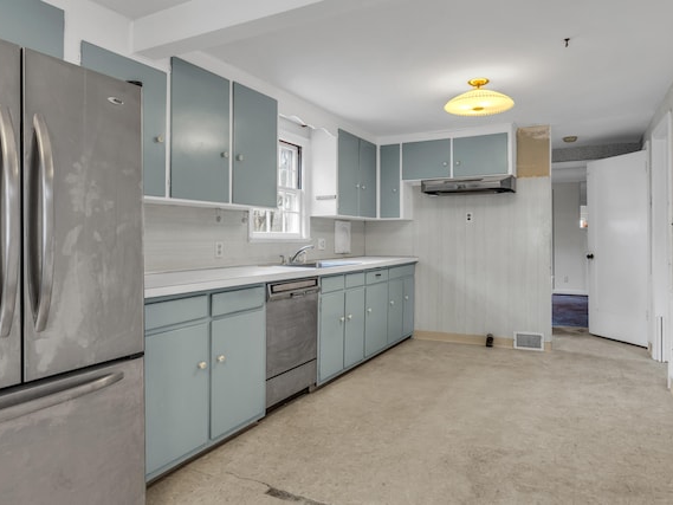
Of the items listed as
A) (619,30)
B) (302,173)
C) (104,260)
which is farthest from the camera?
(302,173)

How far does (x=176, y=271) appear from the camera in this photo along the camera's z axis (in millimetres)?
3032

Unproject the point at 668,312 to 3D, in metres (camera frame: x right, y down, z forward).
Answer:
(2.70, 0.49, 3.75)

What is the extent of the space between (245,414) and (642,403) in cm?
271

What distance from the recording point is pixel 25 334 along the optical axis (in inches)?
56.4

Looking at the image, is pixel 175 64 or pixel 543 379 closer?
pixel 175 64

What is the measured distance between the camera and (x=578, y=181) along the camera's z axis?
9.00 m

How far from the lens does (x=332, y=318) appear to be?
3630 mm

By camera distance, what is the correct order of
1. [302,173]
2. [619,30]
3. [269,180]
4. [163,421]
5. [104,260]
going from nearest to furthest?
[104,260] → [163,421] → [619,30] → [269,180] → [302,173]

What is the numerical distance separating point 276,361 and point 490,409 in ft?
4.83

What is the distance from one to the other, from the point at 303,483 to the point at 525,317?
3.44 metres

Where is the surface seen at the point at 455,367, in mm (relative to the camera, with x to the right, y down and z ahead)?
(1070, 1027, 4165)

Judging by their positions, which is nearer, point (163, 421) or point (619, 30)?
point (163, 421)

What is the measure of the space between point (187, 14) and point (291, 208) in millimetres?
2241

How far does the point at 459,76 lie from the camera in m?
3.33

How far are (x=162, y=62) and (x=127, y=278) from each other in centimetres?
144

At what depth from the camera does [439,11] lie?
2381 mm

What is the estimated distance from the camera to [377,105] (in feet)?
13.4

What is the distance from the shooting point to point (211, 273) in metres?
2.90

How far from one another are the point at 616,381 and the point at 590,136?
9.49 ft

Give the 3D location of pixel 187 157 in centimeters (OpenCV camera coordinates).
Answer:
(-86, -55, 272)

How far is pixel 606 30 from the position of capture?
2.60 metres

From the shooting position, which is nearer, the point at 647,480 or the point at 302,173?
the point at 647,480
